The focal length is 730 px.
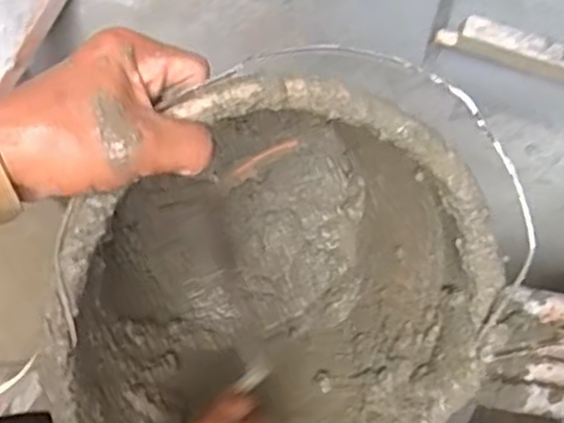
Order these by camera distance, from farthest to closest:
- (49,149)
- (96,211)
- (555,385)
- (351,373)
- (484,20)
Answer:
(555,385) → (484,20) → (351,373) → (96,211) → (49,149)

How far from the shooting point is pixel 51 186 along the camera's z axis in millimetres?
319

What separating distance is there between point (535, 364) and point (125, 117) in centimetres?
107.9

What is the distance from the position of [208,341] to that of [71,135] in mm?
285

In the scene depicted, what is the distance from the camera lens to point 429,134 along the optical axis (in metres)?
0.37

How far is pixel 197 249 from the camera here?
568 millimetres

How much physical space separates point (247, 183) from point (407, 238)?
0.15 metres

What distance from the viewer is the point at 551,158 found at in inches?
58.33

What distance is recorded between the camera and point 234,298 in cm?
58.1

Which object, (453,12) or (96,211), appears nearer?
(96,211)

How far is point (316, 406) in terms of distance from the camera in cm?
52.4

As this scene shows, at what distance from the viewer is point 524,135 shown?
1435 millimetres

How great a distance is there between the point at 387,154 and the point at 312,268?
13.3cm

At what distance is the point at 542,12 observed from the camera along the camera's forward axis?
40.33 inches

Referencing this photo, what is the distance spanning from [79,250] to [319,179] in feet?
0.83

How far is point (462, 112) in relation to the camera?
145.9cm

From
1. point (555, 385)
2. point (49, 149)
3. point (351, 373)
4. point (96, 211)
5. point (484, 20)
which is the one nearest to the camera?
point (49, 149)

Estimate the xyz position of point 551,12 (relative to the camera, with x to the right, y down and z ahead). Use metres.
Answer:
(0.383, -0.284, 1.019)

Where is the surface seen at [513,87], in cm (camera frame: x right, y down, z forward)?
(39.9, -21.3, 123.8)

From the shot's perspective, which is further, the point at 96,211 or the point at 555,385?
the point at 555,385

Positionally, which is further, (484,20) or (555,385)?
(555,385)

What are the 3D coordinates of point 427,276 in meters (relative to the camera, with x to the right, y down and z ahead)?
(0.097, 0.043, 0.483)

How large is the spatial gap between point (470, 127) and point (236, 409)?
3.883 ft
